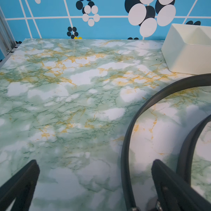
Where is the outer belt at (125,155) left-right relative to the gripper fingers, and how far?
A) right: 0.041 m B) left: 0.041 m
A) right: 0.041 m

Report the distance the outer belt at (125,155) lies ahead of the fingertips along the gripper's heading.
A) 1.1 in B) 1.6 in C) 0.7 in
B) 1.6 in

